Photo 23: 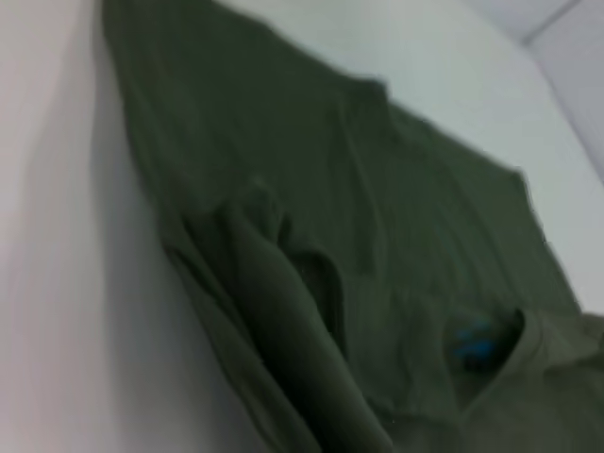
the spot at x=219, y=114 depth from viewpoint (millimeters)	373
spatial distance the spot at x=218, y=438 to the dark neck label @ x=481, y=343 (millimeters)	248
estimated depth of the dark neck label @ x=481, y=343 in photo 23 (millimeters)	430
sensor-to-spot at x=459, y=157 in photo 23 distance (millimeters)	595
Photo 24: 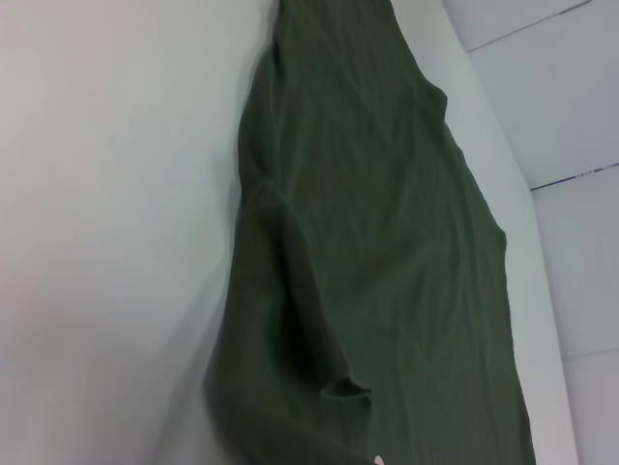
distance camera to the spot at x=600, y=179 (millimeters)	1125
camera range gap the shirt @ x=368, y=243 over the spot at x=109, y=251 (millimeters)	196
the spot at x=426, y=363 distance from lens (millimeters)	434
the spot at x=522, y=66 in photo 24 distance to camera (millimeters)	979
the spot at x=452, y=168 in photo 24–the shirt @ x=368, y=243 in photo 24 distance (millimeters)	299
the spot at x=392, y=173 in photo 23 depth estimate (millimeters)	483
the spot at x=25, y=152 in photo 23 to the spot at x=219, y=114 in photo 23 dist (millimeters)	136
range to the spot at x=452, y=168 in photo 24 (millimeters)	662
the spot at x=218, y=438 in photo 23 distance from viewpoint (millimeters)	250
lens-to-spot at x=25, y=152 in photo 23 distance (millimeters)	266
